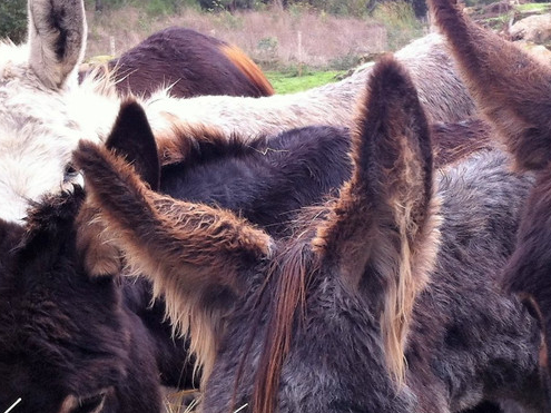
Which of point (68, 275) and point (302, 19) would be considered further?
point (302, 19)

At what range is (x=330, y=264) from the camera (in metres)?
2.06

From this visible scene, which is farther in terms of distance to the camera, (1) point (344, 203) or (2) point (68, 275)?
(2) point (68, 275)

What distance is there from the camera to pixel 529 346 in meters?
2.62

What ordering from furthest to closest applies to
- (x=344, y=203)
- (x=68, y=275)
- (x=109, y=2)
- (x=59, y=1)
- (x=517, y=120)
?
1. (x=109, y=2)
2. (x=59, y=1)
3. (x=68, y=275)
4. (x=517, y=120)
5. (x=344, y=203)

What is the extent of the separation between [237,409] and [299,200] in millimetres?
1347

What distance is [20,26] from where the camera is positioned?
69.0ft

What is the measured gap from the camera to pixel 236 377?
2.05m

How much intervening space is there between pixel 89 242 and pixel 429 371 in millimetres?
1236

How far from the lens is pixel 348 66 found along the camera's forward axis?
25589 mm

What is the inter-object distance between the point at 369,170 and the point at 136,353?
1371 mm

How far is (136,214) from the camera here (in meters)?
2.14

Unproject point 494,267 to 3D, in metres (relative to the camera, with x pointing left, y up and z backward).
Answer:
(-0.67, -0.19, -2.66)

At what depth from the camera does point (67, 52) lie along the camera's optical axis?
14.2ft

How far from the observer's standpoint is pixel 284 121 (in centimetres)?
481

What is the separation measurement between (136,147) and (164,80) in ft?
9.07

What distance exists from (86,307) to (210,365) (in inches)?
27.0

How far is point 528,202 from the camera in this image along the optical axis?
2.25 meters

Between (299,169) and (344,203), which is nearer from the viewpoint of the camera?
(344,203)

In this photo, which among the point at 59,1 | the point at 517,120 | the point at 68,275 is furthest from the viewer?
the point at 59,1

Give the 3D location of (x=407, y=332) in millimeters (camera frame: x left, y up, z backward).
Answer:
(-336, -319, -2188)

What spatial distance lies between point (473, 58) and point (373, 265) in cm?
75

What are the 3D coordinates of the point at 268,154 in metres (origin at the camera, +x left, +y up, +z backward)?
(0.03, 0.20, -3.51)
